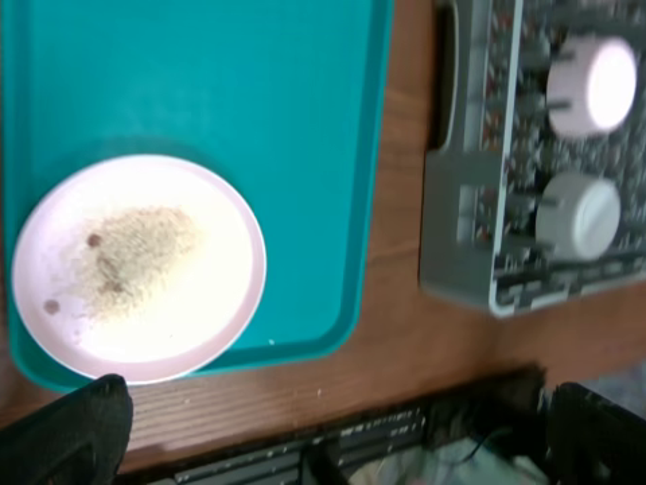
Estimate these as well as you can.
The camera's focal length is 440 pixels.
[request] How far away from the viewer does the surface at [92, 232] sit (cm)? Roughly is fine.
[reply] The surface at [92, 232] is at a depth of 34 cm.
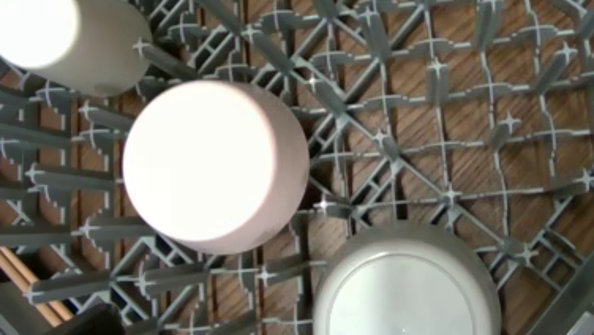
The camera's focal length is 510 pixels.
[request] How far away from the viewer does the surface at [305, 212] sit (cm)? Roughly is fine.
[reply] The surface at [305, 212] is at a depth of 38 cm.
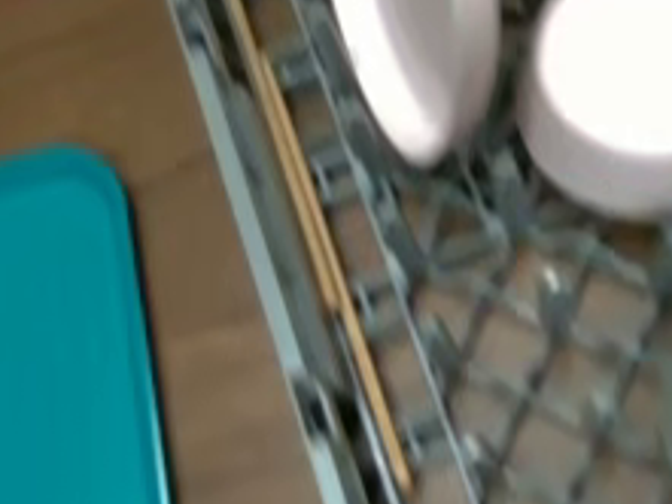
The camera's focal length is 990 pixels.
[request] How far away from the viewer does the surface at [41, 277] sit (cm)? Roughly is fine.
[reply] The surface at [41, 277] is at a depth of 55 cm.
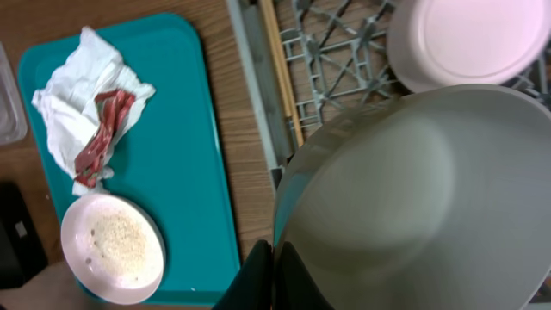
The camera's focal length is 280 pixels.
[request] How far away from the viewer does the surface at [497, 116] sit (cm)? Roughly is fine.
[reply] The surface at [497, 116] is at a depth of 10 cm.
